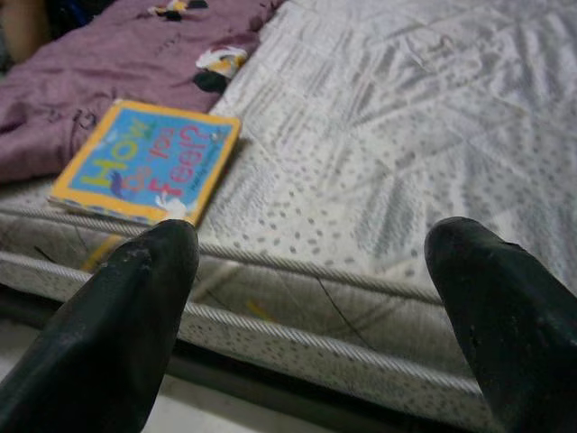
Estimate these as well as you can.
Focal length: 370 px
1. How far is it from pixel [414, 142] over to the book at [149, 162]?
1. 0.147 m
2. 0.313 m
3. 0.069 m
2
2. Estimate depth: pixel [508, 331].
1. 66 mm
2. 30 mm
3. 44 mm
1
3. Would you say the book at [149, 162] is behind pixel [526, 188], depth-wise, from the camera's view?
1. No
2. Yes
2
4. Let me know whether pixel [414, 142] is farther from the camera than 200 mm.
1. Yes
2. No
1
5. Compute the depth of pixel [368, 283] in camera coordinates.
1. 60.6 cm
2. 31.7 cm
2
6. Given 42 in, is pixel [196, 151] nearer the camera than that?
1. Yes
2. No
1
